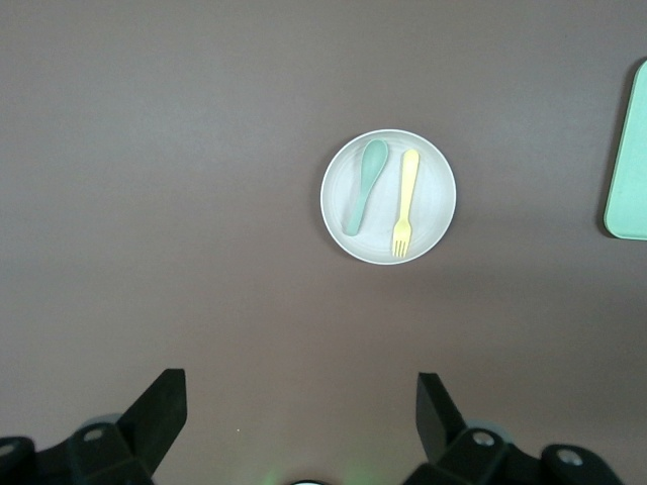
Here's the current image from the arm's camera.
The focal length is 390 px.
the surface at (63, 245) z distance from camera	0.62 m
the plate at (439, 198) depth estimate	0.60 m
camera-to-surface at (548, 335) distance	0.64 m
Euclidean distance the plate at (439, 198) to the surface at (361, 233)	0.13 m
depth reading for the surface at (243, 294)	0.63 m
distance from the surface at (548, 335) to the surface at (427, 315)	0.20 m
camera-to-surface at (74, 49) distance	0.57 m
